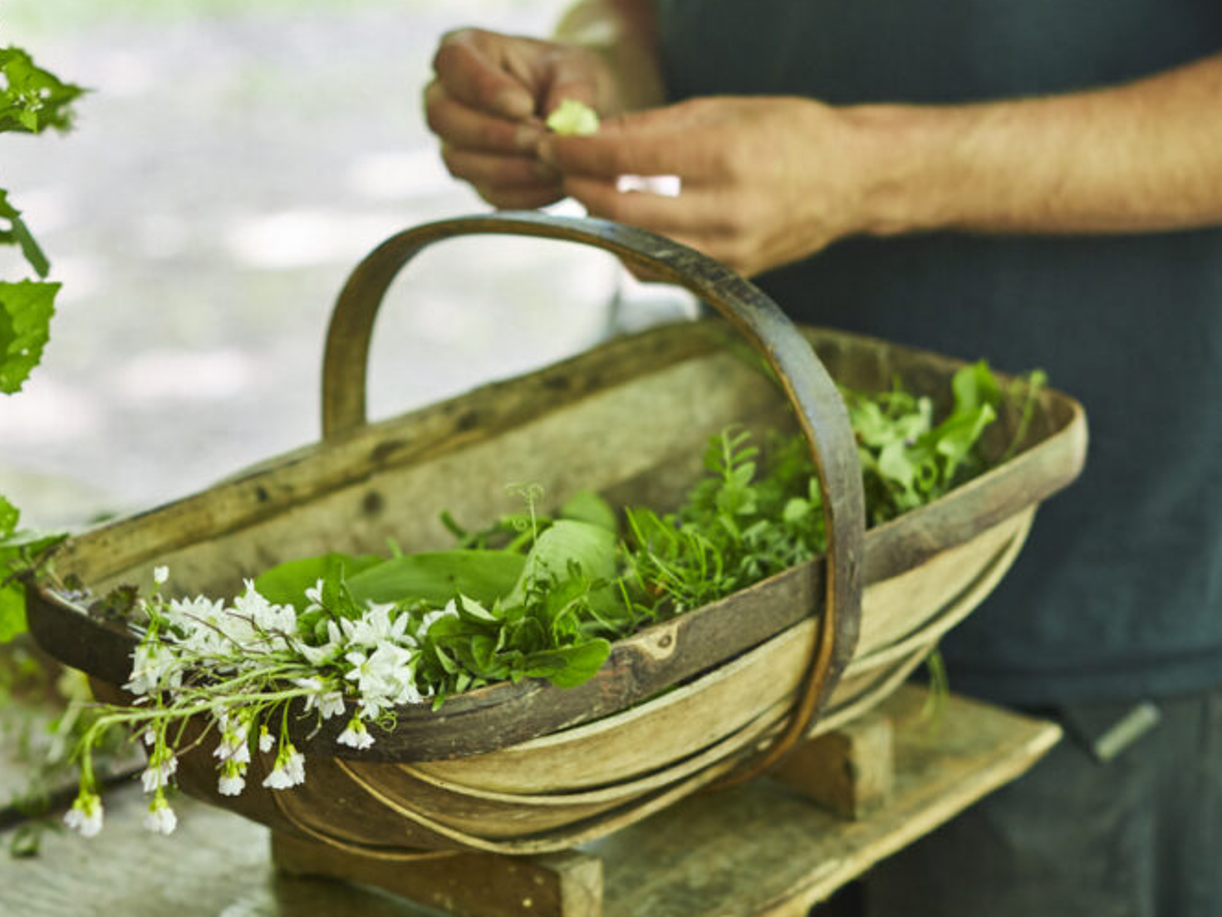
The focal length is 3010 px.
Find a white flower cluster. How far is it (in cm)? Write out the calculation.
Position in the image: (253, 689)
Edge pixels: (76, 750), (433, 617)
Apparent size = sqrt((433 - 76)^2 + (750 - 617)^2) = 381 px
Real size: about 14.5 cm
Distance = focal length * real size / apparent size = 3010 * 14.5 / 381 = 114.6 cm
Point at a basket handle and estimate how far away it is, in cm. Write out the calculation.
Position in the image: (720, 299)
Edge pixels: (400, 232), (864, 529)
Apparent size = sqrt((864 - 400)^2 + (529 - 232)^2) = 551 px
Real size: about 22.8 cm
Distance = focal length * real size / apparent size = 3010 * 22.8 / 551 = 124.6 cm
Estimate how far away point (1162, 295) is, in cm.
158.0
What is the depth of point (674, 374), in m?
1.551
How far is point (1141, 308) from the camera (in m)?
1.581
